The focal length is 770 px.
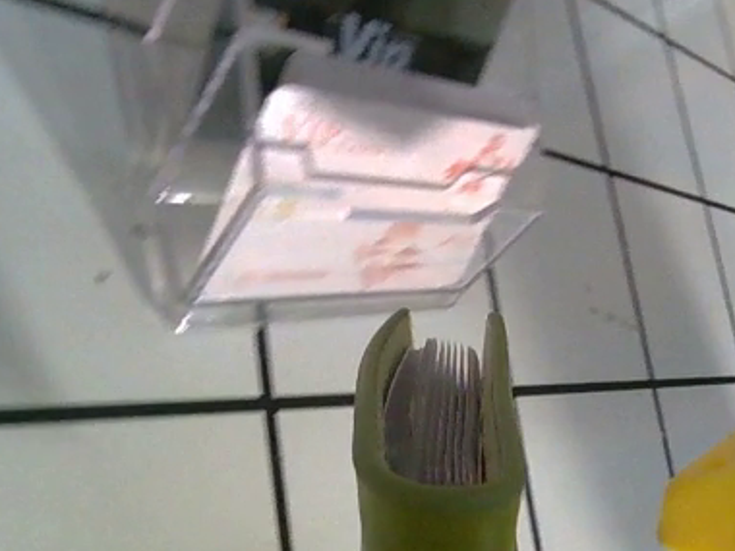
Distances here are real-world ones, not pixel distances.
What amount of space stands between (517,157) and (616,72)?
0.200 metres

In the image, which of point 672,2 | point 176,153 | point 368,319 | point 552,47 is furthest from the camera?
point 672,2

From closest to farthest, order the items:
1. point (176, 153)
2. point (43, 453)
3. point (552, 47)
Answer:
point (43, 453), point (176, 153), point (552, 47)

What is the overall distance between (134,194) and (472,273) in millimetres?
113

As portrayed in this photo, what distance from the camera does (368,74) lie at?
18.0 centimetres

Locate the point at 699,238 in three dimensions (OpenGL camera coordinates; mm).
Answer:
(177, 19, -402)

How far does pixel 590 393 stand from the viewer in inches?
11.58

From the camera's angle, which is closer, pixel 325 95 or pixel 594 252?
pixel 325 95

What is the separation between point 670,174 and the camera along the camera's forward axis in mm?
399

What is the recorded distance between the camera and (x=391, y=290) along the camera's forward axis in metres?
0.227

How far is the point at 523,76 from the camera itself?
1.076ft

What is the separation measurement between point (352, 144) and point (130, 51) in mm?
67

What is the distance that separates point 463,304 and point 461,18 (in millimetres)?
93

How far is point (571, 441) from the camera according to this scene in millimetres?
277

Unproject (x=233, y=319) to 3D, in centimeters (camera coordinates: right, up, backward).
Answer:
(-3.4, -1.2, -19.8)

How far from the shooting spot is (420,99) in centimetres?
18.9

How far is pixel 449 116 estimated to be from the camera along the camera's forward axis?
0.195m

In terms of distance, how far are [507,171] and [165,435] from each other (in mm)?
120

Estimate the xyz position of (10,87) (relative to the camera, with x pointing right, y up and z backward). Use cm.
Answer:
(-8.0, 4.2, -17.9)

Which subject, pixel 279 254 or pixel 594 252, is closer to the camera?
pixel 279 254

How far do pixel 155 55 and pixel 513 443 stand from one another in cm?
16.4

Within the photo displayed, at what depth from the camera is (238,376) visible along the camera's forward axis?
0.194 meters

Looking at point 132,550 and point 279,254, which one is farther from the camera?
point 279,254
